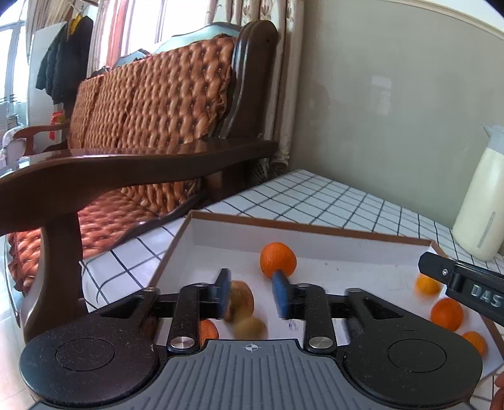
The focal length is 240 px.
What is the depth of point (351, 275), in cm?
25.7
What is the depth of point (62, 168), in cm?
20.5
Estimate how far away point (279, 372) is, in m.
0.05
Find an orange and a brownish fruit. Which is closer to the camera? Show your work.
Orange: at (277, 255), depth ≈ 22.5 cm
Brownish fruit: at (240, 305), depth ≈ 18.0 cm
Comparison: 18.0 < 22.5
Answer: brownish fruit
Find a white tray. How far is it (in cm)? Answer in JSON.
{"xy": [336, 259], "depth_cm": 27.7}
